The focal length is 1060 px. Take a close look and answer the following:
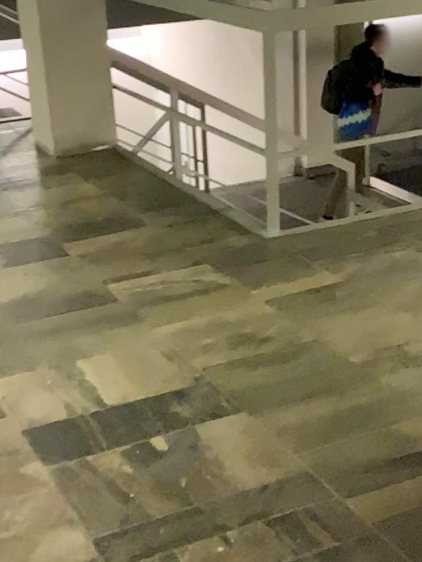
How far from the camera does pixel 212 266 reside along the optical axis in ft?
13.3

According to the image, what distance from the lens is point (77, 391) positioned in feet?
10.3

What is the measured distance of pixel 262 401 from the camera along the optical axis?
3.01 m

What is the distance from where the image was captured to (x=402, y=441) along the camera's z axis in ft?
8.98

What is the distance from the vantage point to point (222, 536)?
240 centimetres

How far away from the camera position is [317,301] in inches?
144

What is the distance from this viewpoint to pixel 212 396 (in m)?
3.06

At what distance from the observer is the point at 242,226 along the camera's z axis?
4.54 metres

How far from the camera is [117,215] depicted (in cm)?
471
